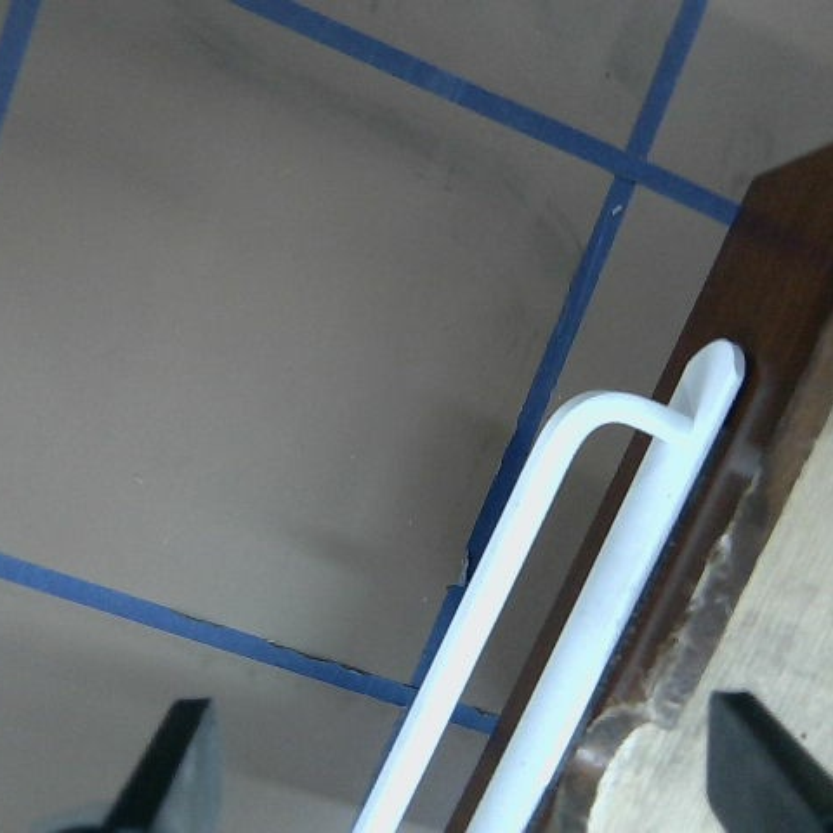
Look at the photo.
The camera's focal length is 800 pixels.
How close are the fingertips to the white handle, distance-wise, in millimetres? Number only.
86
